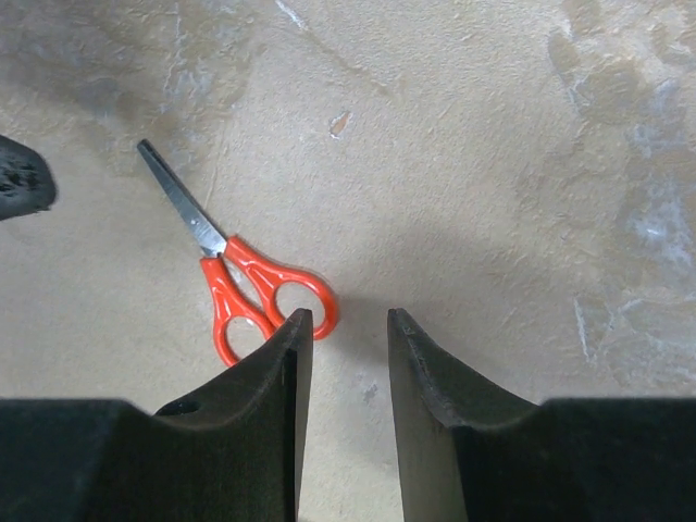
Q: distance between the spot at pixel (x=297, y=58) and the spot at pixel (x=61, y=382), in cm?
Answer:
approximately 15.5 cm
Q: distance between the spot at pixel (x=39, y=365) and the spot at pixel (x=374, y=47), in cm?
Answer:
approximately 17.6 cm
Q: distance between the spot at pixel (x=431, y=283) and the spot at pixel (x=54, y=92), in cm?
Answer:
approximately 14.4 cm
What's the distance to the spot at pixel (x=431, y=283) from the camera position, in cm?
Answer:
approximately 15.7 cm
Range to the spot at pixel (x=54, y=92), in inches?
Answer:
approximately 6.4 in
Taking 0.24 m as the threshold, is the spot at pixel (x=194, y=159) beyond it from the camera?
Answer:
no
